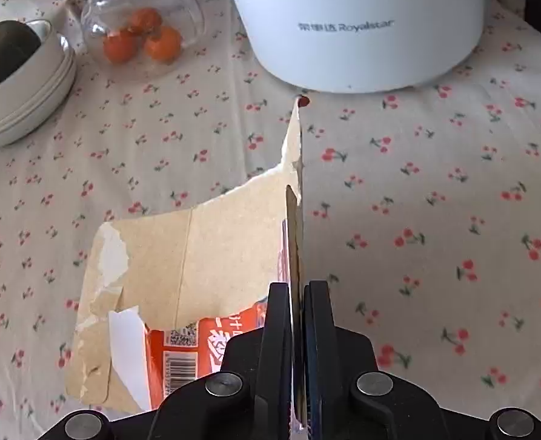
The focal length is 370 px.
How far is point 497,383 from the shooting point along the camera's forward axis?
0.595 ft

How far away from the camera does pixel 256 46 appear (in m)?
0.322

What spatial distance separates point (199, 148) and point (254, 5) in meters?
0.116

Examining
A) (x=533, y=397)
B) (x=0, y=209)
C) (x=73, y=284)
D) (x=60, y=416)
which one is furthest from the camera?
(x=0, y=209)

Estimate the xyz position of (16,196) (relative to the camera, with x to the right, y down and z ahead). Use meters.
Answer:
(-0.238, -0.015, 0.347)

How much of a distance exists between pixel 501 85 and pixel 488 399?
0.228m

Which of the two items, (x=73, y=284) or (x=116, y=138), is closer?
(x=73, y=284)

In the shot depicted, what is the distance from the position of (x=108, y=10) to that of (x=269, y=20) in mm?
186

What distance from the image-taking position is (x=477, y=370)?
7.42 inches

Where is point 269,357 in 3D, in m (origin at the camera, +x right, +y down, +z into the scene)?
(0.000, 0.029, 0.087)

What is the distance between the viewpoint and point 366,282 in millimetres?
232

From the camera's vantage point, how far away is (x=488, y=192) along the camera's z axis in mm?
239

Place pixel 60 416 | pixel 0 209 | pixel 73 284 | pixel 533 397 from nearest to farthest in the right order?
pixel 533 397, pixel 60 416, pixel 73 284, pixel 0 209

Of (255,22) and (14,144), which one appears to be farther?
(14,144)

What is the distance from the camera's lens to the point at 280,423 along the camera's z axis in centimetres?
7.2

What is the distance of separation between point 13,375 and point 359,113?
318mm

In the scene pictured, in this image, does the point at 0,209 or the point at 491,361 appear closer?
the point at 491,361

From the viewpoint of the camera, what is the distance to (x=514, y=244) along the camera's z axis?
0.217m

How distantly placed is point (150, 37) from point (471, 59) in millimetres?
304

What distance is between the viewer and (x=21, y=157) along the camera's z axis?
380 mm

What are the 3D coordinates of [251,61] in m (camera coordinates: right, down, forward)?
(-0.018, -0.141, 0.362)

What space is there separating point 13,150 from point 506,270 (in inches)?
18.07

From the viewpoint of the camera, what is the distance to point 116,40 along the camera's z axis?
1.236ft
